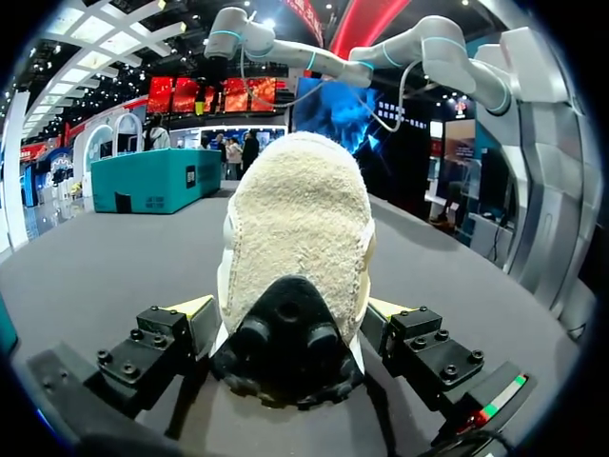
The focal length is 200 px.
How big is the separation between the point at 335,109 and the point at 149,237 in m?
2.362

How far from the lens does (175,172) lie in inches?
14.38

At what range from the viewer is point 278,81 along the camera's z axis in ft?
14.088

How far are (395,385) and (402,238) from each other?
287 millimetres

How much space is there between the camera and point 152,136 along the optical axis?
2.020 metres

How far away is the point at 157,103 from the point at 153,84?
731 millimetres

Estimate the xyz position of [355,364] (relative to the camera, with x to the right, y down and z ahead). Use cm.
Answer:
(2.8, 6.7, 7.8)

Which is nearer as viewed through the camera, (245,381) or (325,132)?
(245,381)

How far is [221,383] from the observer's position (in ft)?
0.274

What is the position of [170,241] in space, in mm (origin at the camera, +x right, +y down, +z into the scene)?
(-186, 21, 255)

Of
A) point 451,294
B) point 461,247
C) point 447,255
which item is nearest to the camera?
point 451,294

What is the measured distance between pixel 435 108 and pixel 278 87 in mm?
3850

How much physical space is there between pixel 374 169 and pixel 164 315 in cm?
258.1

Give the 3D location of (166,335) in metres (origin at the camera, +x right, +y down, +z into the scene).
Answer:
(-0.052, 0.043, 0.058)

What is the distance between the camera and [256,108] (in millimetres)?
4504

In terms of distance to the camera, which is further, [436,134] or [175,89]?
[175,89]

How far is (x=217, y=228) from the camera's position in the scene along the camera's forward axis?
12.43 inches

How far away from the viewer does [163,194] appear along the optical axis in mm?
355

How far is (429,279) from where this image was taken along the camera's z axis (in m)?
0.199

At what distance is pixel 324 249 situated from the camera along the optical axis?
55mm

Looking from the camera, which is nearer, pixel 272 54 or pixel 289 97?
pixel 272 54

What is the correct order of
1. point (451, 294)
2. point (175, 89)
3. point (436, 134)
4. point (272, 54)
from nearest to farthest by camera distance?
point (451, 294) < point (272, 54) < point (436, 134) < point (175, 89)

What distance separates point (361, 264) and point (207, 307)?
0.084 metres
